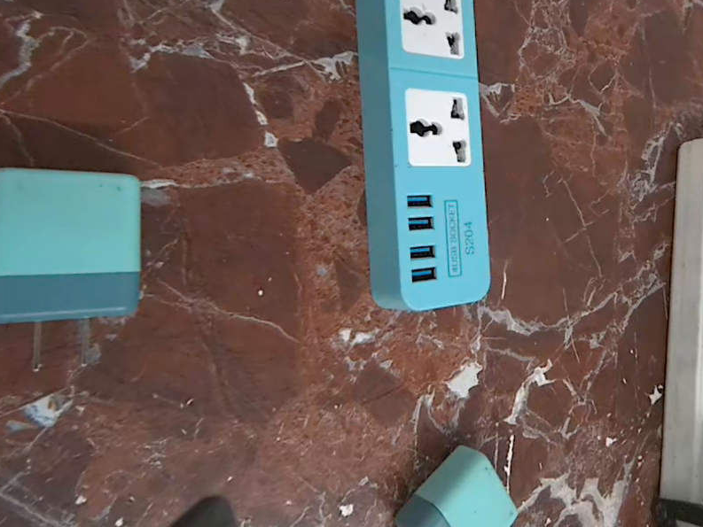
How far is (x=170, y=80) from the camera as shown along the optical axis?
268mm

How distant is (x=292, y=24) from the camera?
28.5cm

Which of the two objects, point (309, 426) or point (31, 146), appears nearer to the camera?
point (31, 146)

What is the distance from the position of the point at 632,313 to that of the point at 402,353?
17.0 centimetres

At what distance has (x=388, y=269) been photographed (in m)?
0.282

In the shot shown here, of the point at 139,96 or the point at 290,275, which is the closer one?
the point at 139,96

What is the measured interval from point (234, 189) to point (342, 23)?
9.0 centimetres

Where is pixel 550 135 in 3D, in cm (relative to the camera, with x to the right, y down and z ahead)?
(12.0, -7.2, 34.3)

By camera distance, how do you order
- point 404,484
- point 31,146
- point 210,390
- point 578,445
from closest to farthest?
point 31,146, point 210,390, point 404,484, point 578,445

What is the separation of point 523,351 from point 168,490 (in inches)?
6.98

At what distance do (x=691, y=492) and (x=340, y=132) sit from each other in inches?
11.90

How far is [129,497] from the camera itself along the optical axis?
0.267 m

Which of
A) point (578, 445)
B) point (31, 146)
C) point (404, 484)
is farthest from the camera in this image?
point (578, 445)

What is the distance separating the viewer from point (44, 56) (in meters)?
0.253

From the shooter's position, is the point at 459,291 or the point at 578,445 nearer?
the point at 459,291

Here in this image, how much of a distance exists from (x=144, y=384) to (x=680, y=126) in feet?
1.193

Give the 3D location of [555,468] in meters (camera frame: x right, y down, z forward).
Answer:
(0.120, 0.113, 0.345)

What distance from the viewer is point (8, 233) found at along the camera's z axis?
227 millimetres

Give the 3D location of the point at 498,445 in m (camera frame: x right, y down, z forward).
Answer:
(0.082, 0.093, 0.329)

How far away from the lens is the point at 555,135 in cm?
34.5

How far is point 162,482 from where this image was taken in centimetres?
27.0

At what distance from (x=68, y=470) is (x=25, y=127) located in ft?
0.378

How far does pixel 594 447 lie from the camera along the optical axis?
356mm
